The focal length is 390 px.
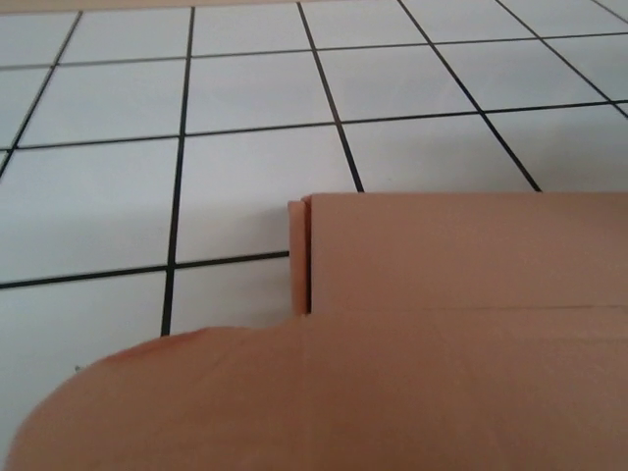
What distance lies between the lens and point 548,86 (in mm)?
286

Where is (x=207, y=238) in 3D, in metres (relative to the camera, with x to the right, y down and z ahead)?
(-0.052, 0.001, 0.191)

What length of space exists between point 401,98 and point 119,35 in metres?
0.243

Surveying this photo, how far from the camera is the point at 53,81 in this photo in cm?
27.8

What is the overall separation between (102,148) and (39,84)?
98 mm

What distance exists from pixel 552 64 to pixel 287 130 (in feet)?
0.751

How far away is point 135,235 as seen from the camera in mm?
192

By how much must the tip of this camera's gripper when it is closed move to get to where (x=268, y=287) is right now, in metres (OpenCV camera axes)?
(-0.021, -0.012, 0.081)

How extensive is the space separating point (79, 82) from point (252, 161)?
6.19 inches

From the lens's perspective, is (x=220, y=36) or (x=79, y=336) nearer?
(x=79, y=336)

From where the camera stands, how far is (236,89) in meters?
0.276

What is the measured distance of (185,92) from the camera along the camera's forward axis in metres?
0.273

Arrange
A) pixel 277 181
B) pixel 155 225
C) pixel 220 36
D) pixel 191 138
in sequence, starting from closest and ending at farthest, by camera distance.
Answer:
pixel 155 225 → pixel 277 181 → pixel 191 138 → pixel 220 36

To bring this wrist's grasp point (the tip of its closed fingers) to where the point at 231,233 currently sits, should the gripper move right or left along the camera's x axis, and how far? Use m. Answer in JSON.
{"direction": "left", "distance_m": 0.042}

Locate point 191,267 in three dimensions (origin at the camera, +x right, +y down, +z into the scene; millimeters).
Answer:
(-56, 14, 181)

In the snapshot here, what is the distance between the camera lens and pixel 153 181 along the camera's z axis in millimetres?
216

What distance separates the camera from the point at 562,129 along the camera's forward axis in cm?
25.4

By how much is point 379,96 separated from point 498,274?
18.4cm

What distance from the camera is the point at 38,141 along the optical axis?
0.236 meters

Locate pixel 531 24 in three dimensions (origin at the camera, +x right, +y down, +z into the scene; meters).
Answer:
(0.202, -0.197, 0.354)

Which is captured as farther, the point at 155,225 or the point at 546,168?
the point at 546,168

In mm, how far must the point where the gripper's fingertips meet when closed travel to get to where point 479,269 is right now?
70

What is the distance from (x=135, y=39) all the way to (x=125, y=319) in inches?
10.34

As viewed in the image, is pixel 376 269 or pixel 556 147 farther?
pixel 556 147

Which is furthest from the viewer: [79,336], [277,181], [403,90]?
[403,90]

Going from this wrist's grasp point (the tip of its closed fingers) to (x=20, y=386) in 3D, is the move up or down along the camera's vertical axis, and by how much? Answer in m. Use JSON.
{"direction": "down", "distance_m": 0.022}

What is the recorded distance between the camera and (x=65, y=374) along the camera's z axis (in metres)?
0.149
